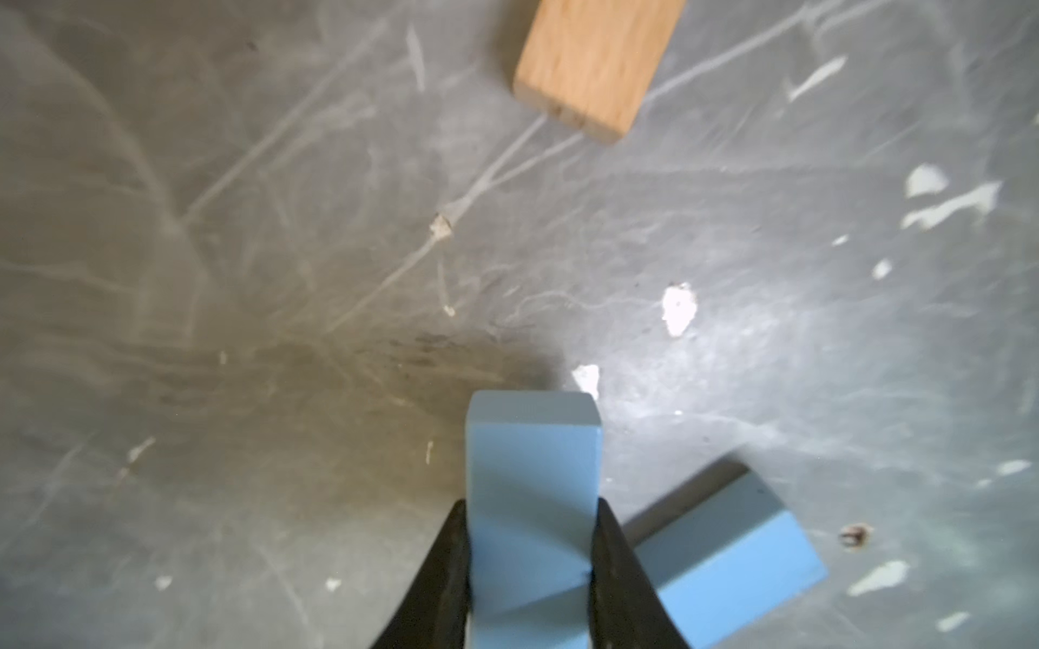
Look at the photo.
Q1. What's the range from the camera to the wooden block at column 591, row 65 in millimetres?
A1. 68 mm

